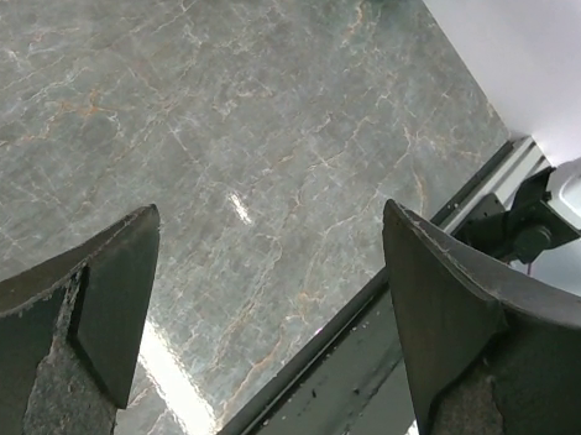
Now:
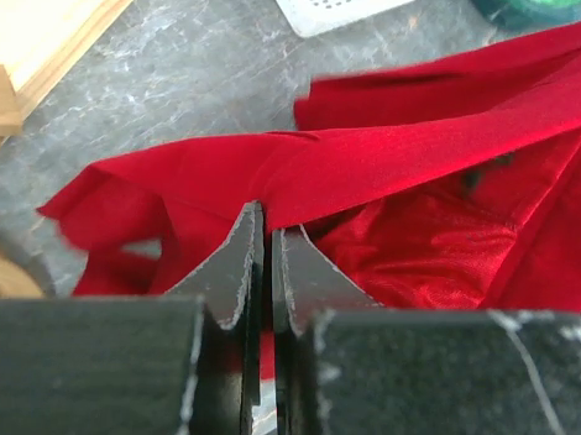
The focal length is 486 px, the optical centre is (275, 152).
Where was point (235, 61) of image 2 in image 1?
[131, 13]
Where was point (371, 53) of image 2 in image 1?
[266, 12]
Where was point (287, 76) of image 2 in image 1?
[189, 31]
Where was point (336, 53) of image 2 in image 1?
[234, 10]
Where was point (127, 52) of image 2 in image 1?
out of view
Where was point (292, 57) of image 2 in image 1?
[191, 12]
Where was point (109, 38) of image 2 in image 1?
out of view
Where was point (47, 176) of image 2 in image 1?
out of view
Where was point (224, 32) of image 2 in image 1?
out of view
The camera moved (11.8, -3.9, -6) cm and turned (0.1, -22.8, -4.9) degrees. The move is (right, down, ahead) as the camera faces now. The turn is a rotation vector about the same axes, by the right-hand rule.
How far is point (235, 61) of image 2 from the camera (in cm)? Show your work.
Same point in image 1: (131, 13)
Lens distortion: small
With the camera's turn undone = (131, 13) rotated by (-0.1, 22.8, 4.9) degrees = (340, 15)
Disparity in x = 340 - 235 = 105 px
Pixels from centre = 340 - 275 = 65 px
Depth = (focal length · move right - pixels from centre · move ahead) / disparity = (486 · 11.8 - 65 · (-6)) / 105 = (5734.8 - (-390)) / 105 = 6124.8 / 105 = 58.3 cm
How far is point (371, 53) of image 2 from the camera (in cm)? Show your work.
Same point in image 1: (266, 12)
Lens distortion: small
With the camera's turn undone = (266, 12) rotated by (-0.1, 22.8, 4.9) degrees = (482, 10)
Disparity in x = 482 - 371 = 111 px
Pixels from centre = 482 - 275 = 207 px
Depth = (focal length · move right - pixels from centre · move ahead) / disparity = (486 · 11.8 - 207 · (-6)) / 111 = (5734.8 - (-1242)) / 111 = 6976.8 / 111 = 62.9 cm
